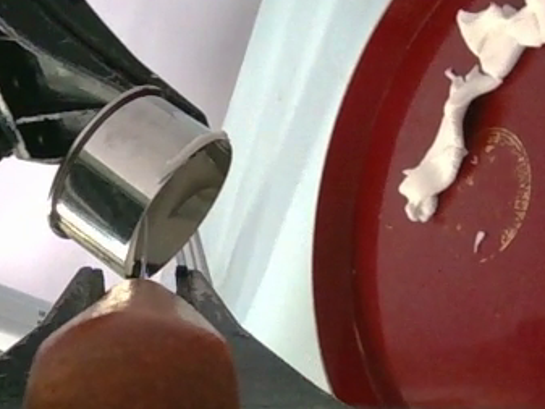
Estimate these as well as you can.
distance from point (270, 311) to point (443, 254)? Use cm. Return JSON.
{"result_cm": 25.7}
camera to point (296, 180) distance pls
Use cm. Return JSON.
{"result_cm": 63.3}
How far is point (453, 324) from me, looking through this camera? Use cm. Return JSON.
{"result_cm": 38.6}
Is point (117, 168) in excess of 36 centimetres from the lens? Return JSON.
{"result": false}
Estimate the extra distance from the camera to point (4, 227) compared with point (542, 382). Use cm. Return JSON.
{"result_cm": 64.9}
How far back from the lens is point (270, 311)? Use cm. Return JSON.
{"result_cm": 63.3}
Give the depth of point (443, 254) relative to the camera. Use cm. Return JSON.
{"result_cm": 40.4}
